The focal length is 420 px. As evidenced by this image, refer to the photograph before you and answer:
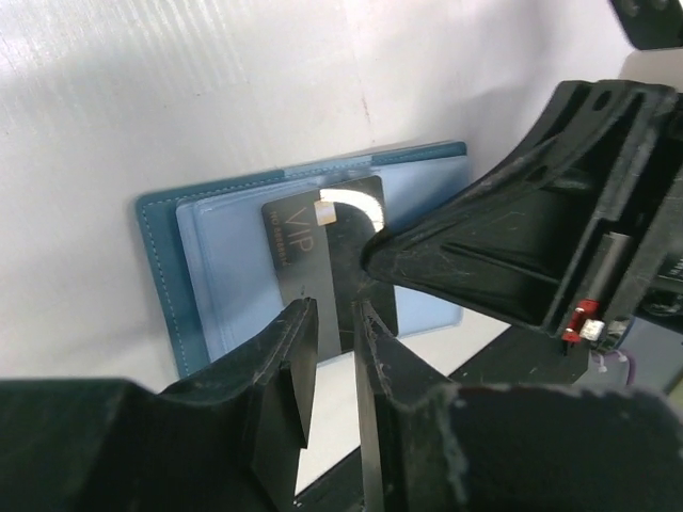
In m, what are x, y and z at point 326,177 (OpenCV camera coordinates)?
(-0.009, -0.036, 0.182)

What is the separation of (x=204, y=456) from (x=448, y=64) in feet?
0.67

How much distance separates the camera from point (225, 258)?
0.17 metres

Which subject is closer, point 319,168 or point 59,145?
point 59,145

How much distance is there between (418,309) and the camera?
23.6 cm

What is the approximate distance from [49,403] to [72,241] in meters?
0.13

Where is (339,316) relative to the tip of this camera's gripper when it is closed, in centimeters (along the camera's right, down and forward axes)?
(0.2, 1.1, 5.5)

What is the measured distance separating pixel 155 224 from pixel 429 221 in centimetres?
11.0

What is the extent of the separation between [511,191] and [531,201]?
0.01 m

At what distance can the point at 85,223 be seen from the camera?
139 millimetres

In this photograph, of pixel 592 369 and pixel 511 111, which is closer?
pixel 511 111

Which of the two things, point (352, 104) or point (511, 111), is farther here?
point (511, 111)

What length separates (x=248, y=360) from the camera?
8.8cm

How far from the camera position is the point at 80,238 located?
0.457 ft

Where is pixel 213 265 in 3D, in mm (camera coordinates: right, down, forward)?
(-52, 2, 165)

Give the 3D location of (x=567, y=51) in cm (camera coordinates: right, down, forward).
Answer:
(13.1, -12.4, 24.5)

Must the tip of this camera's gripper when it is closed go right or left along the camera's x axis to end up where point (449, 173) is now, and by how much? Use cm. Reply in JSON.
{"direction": "right", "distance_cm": 5.8}

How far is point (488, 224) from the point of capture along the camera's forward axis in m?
0.17

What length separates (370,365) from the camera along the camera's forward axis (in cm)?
8.6

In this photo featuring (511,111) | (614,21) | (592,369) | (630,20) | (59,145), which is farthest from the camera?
(592,369)

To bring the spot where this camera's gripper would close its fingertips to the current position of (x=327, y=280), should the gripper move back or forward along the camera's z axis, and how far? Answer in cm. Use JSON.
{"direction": "forward", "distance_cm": 4.6}

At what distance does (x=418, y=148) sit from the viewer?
0.675 ft

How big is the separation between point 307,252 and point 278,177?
0.04 meters

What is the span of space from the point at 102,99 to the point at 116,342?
0.09 meters

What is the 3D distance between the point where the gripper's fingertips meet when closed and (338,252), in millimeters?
49

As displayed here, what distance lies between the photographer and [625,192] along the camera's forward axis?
0.15 metres

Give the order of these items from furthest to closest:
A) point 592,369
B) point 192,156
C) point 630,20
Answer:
point 592,369 > point 630,20 > point 192,156
